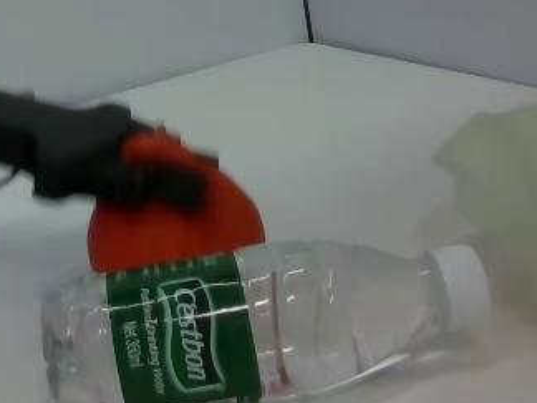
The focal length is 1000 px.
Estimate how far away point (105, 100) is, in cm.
93.9
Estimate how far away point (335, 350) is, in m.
0.420
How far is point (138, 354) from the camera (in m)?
0.390
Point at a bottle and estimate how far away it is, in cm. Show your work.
Location: (266, 322)
Endpoints: (47, 363), (486, 284)
Apparent size = √((486 - 47)² + (363 - 284)²) = 446 px
True size ≈ 18.2 cm
Distance from the camera = focal length × true size / apparent size = 1000 × 18.2 / 446 = 40.8 cm
